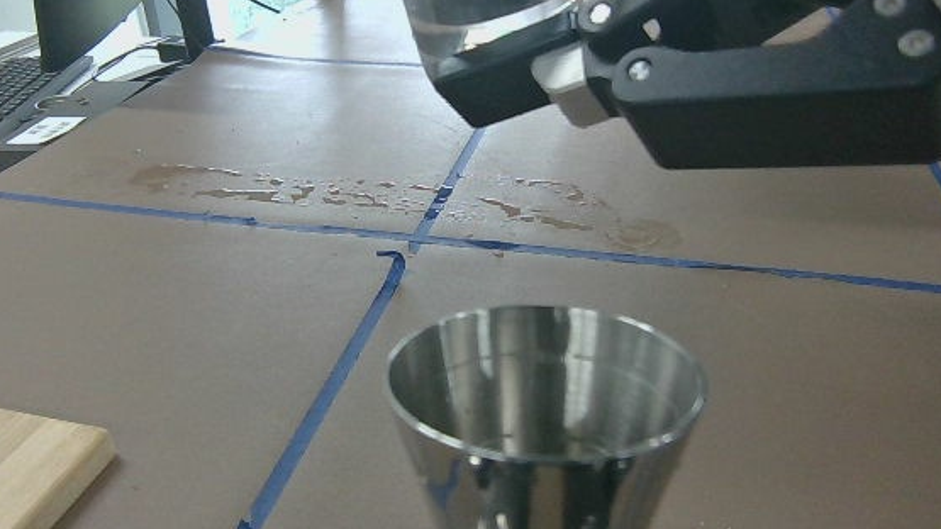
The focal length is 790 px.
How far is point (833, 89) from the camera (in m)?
0.139
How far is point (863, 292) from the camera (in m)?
0.507
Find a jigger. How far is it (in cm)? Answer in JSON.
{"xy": [546, 419], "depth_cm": 22.5}
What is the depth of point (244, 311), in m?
0.505
